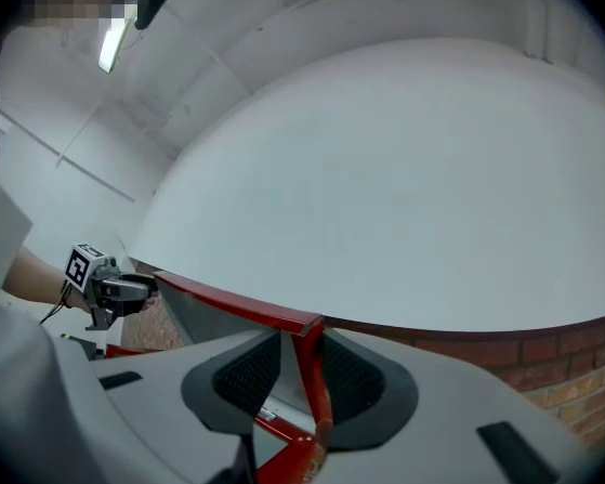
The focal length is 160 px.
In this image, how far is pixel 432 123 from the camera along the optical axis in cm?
25.1

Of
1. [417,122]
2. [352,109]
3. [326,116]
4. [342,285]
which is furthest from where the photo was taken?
[326,116]

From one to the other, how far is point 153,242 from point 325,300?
1188 millimetres

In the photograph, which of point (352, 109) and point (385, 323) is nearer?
point (385, 323)

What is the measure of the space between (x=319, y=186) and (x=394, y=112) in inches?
11.31

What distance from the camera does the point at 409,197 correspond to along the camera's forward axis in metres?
0.23

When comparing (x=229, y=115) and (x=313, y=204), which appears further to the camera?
(x=229, y=115)

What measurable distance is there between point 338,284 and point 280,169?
336mm

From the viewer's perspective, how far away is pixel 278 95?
31.35 inches

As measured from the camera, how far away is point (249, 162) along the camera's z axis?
53.5 centimetres

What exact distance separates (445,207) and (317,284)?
0.23 meters

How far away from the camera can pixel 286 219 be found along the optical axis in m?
0.33

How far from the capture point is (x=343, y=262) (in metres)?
0.24

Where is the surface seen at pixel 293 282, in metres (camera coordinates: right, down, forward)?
(-0.014, 0.066, 0.265)

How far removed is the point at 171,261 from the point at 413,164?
828 mm

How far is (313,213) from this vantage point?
0.995 feet

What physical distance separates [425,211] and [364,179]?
0.12 metres

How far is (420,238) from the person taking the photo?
0.20 metres

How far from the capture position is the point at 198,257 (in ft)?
1.50

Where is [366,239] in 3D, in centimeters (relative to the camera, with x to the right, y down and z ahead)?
(9.6, -0.3, 23.5)

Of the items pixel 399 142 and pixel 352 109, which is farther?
pixel 352 109

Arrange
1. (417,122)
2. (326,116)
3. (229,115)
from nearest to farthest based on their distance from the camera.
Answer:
(417,122), (326,116), (229,115)

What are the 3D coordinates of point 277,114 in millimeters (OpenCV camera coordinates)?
(-116, -585, 638)
